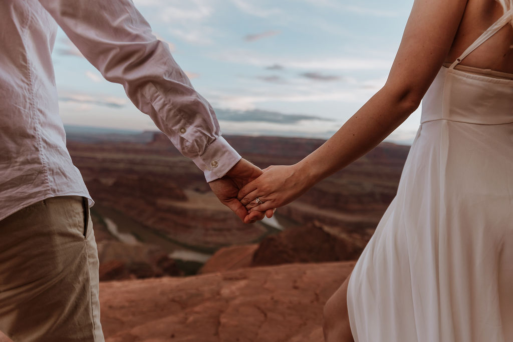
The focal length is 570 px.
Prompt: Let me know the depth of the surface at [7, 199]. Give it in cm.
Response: 103.9cm

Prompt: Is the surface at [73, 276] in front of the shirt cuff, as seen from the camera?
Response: yes

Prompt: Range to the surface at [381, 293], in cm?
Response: 123.4cm

